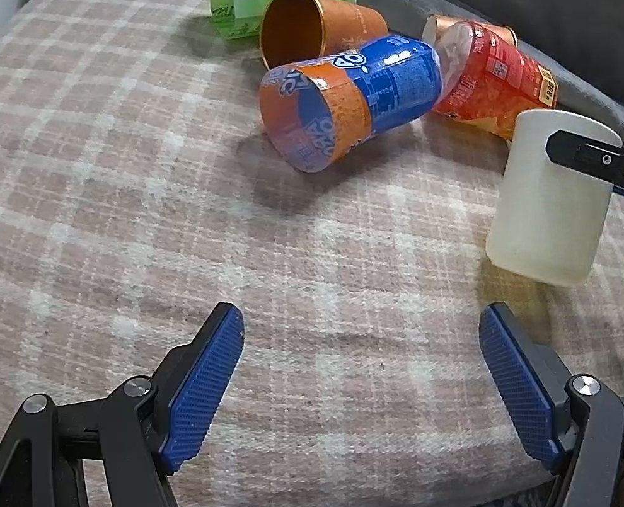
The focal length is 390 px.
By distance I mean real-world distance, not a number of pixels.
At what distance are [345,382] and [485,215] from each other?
0.162 metres

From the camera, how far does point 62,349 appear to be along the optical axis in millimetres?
147

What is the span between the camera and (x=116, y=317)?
162 mm

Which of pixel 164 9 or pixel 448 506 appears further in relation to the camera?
pixel 164 9

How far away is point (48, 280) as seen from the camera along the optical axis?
0.518 ft

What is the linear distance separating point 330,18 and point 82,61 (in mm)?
185

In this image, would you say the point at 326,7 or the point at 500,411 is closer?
the point at 500,411

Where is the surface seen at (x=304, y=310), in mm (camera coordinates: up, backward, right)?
(-28, -191, -4)

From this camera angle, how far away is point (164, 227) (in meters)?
0.190

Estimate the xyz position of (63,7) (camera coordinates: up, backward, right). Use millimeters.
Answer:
(209, -246, -237)

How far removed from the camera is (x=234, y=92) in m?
0.249

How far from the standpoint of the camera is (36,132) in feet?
0.621

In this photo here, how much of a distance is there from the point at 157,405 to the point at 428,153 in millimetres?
258

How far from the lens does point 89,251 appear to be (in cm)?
17.2

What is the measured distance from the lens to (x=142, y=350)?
0.523 ft

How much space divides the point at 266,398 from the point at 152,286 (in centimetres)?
7.3

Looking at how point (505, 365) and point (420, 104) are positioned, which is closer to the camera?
point (505, 365)
